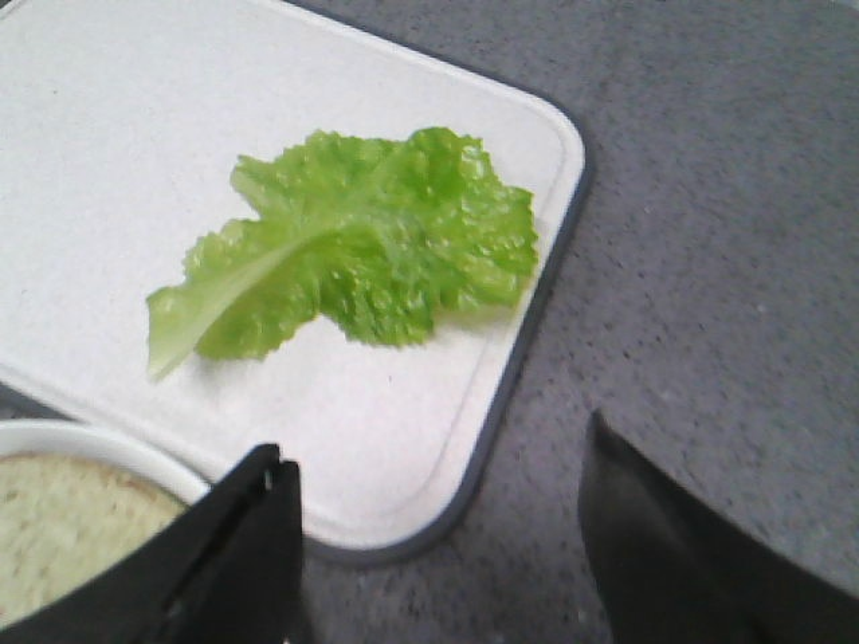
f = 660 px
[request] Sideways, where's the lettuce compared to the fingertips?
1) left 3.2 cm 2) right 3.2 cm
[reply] 1
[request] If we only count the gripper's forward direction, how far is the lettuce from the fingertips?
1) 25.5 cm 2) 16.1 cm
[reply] 2
